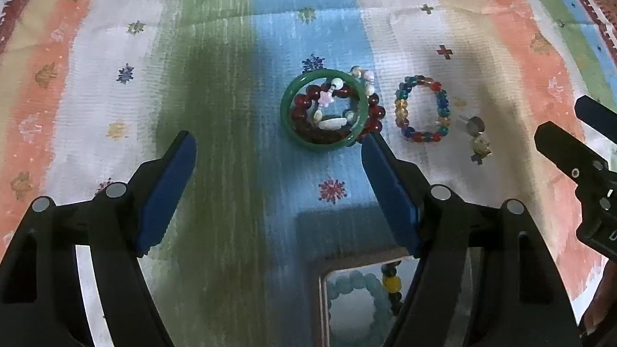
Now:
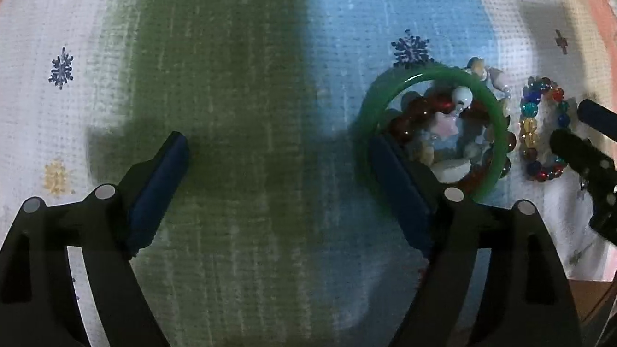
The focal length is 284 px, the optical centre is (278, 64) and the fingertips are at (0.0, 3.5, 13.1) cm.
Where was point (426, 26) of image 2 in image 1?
[324, 51]
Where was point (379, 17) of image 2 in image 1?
[296, 48]
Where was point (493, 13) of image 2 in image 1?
[374, 39]
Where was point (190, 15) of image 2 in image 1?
[198, 49]
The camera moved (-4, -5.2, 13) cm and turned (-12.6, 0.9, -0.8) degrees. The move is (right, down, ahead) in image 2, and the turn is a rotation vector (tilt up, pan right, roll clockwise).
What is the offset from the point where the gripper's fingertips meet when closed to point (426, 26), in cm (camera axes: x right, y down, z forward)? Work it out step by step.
Match in image 1: (324, 51)
Lens distortion: too large to triangulate
Depth by eye ~ 13.8 cm
Right of the camera ~ 8.1 cm
Down from the camera ~ -2.1 cm
Offset = (right, down, depth) - fingertips = (8.1, -2.1, 13.8) - (0.0, 3.5, 13.1) = (8.1, -5.6, 0.7) cm
Between the fingers? no
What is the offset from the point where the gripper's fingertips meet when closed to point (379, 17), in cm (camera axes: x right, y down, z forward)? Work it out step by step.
Match in image 1: (296, 48)
Lens distortion: too large to triangulate
Depth by eye ~ 14.0 cm
Right of the camera ~ 5.3 cm
Down from the camera ~ -2.5 cm
Offset = (right, down, depth) - fingertips = (5.3, -2.5, 14.0) - (0.0, 3.5, 13.1) = (5.3, -6.0, 0.9) cm
Between the fingers? no
